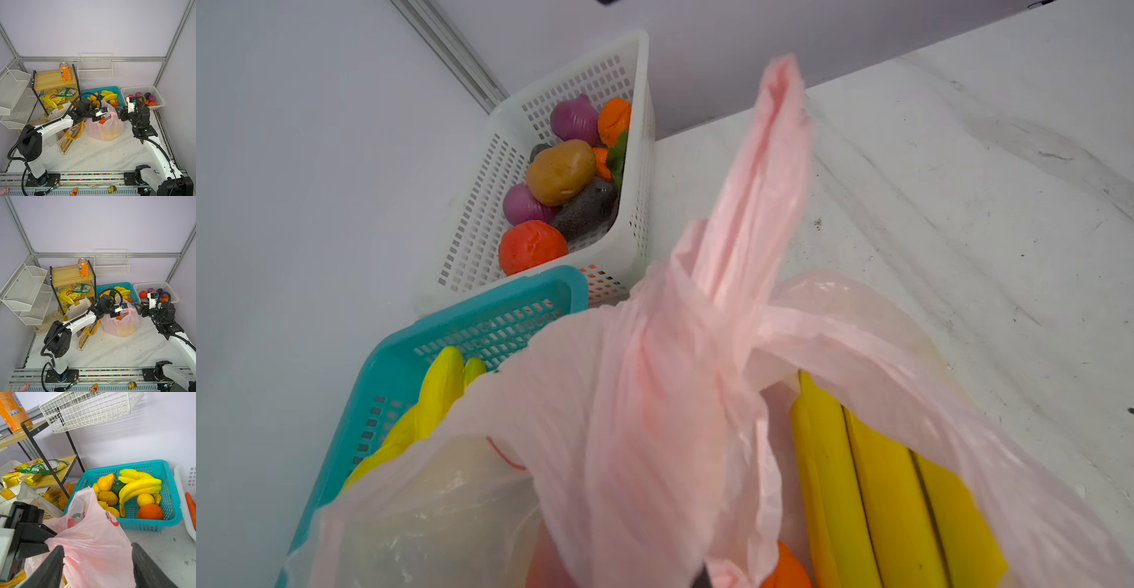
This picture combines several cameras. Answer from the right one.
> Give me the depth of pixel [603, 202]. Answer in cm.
From the viewpoint of this photo, pixel [603, 202] is 46.1 cm away.
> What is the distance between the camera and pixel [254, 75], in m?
The depth of pixel [254, 75] is 0.363 m.
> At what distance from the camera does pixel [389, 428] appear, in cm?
The z-distance from the camera to pixel [389, 428] is 37.3 cm.
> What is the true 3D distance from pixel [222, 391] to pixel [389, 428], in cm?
The distance of pixel [222, 391] from pixel [389, 428] is about 12.0 cm.
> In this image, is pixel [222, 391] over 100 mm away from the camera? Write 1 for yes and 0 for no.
1
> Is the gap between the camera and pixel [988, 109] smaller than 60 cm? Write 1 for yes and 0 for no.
1
